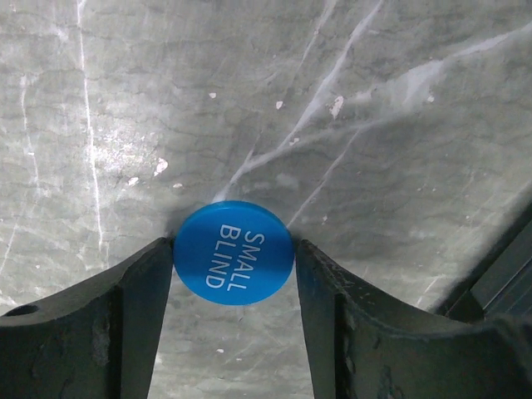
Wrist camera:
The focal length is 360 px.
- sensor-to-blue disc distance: 5.8 inches.
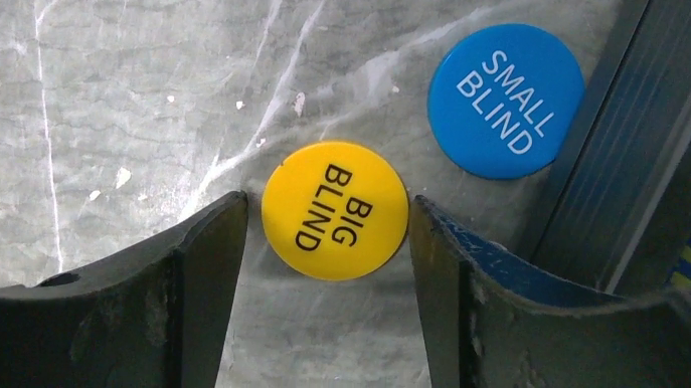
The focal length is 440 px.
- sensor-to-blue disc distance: 5.5 inches.
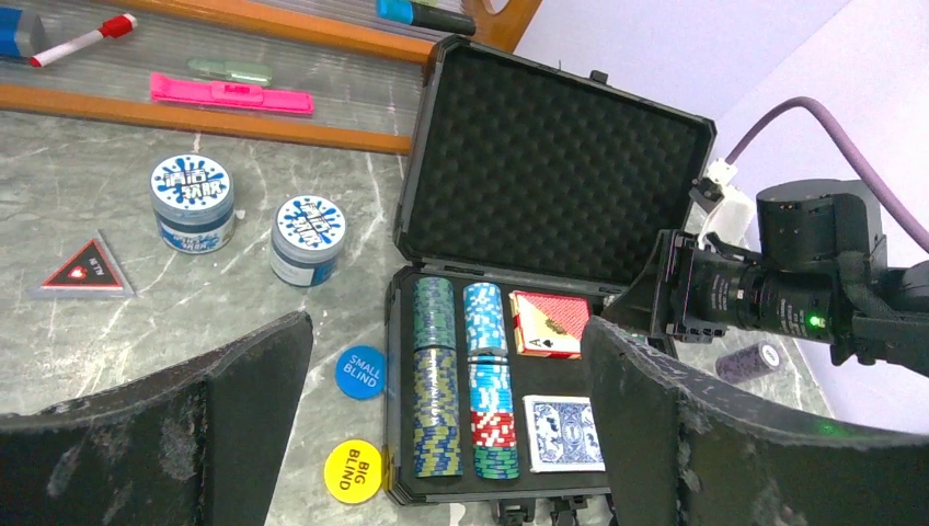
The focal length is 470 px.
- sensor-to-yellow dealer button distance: 15.8 inches.
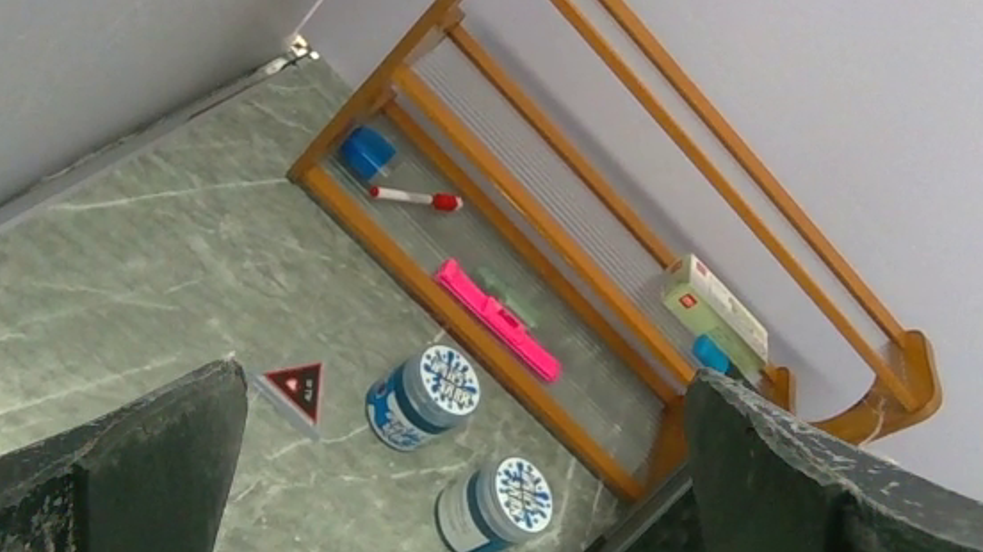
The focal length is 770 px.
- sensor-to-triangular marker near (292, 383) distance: 22.5 inches.
